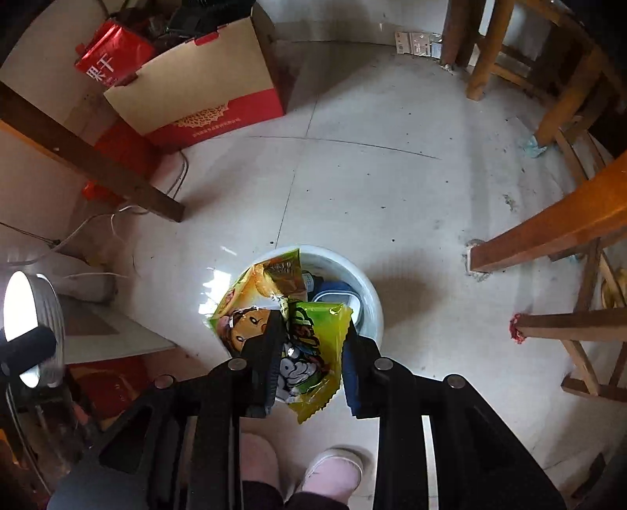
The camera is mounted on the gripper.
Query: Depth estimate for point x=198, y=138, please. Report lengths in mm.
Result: 537
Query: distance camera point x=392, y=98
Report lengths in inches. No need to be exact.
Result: 19
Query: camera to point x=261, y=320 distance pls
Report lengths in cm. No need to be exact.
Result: 12
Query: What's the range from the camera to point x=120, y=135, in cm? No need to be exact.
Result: 43
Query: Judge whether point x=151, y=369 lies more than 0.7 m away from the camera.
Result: No
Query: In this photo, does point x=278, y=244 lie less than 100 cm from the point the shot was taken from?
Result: Yes
